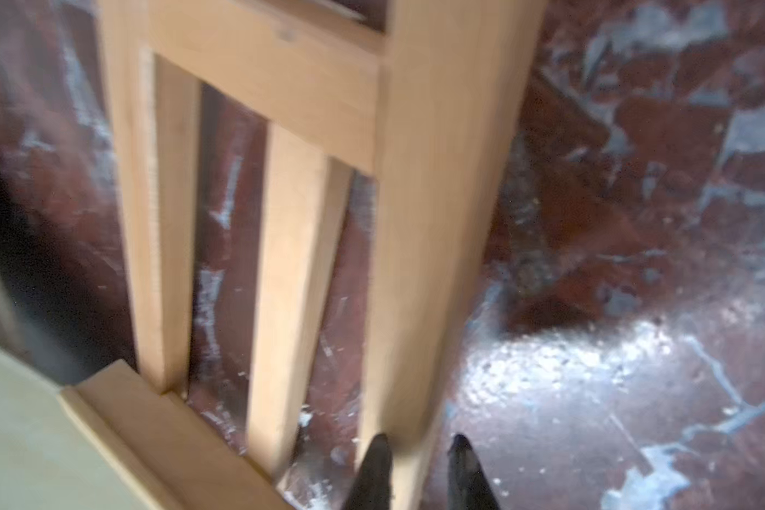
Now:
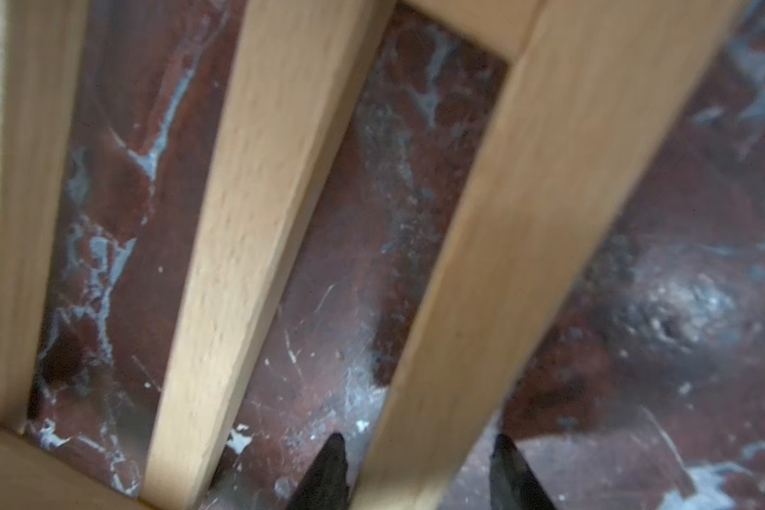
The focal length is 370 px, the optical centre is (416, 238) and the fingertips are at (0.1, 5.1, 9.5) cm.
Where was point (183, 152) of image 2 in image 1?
[243, 210]
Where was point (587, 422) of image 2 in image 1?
[547, 404]
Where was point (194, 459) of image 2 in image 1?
[275, 431]
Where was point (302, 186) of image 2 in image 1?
[314, 244]
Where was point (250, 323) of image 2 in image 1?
[296, 332]
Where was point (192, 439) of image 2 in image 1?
[272, 418]
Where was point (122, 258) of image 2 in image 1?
[216, 283]
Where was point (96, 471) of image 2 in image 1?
[218, 432]
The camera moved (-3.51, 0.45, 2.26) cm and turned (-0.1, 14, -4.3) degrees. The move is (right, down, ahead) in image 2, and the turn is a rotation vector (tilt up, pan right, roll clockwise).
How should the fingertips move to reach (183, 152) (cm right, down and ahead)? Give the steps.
Match in image 1: (243, 210)
Lens distortion: small
Without the rotation = (243, 210) rotated by (0.1, -14, 4.3) degrees = (119, 186)
Parallax in x = 119 − 183 = -64 px
Pixels from centre = 119 − 416 = -297 px
Depth = (focal length × move right − pixels from centre × move ahead) / parallax = (370 × (-3.51) − (-297) × 2.26) / (-64) = (-1298.7 − (-671.22)) / (-64) = -627.48 / (-64) = 9.8 cm
Right of the camera ≈ -6.2 cm
Down from the camera ≈ -2.1 cm
From the fingertips = (right, down, depth) − fingertips = (-6.2, -2.1, 9.8) − (0.1, 5.1, 9.5) = (-6.3, -7.2, 0.3) cm
If I closed now, would that point be between the fingertips? no
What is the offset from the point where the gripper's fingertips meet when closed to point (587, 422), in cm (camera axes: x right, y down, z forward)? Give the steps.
Match in image 1: (547, 404)
Lens distortion: small
Without the rotation = (547, 404) rotated by (0.1, -14, 4.3) degrees = (440, 401)
Parallax in x = 440 − 587 = -147 px
Pixels from centre = 440 − 416 = 24 px
Depth = (focal length × move right − pixels from centre × move ahead) / parallax = (370 × (-3.51) − 24 × 2.26) / (-147) = (-1298.7 − 54.24) / (-147) = -1352.94 / (-147) = 9.2 cm
Right of the camera ≈ 4.2 cm
Down from the camera ≈ 4.3 cm
From the fingertips = (right, down, depth) − fingertips = (4.2, 4.3, 9.2) − (0.1, 5.1, 9.5) = (4.1, -0.8, -0.3) cm
If I closed now, would that point be between the fingertips? maybe
